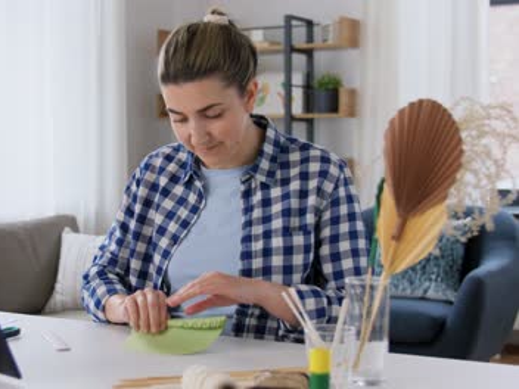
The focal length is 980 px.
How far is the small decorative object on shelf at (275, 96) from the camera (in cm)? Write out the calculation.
Endpoints: (256, 96), (304, 96)
Actual size: about 25.7 cm
Apparent size = 304 - 256 = 48 px
Distance from the camera = focal length * actual size / apparent size = 980 * 25.7 / 48 = 524.7 cm
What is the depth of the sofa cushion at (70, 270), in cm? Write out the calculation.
Endpoints: (82, 233), (64, 312)
Actual size: about 35.7 cm
Apparent size = sqrt((82 - 64)^2 + (312 - 233)^2) = 81 px
Distance from the camera = focal length * actual size / apparent size = 980 * 35.7 / 81 = 431.9 cm
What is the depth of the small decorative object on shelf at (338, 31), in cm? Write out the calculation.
Endpoints: (294, 46), (360, 44)
Actual size: about 33.9 cm
Apparent size = sqrt((360 - 294)^2 + (46 - 44)^2) = 66 px
Distance from the camera = focal length * actual size / apparent size = 980 * 33.9 / 66 = 503.4 cm
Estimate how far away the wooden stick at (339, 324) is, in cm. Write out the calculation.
Endpoints: (345, 297), (335, 347)
Actual size: about 7.2 cm
Apparent size = sqrt((345 - 335)^2 + (347 - 297)^2) = 51 px
Distance from the camera = focal length * actual size / apparent size = 980 * 7.2 / 51 = 138.4 cm
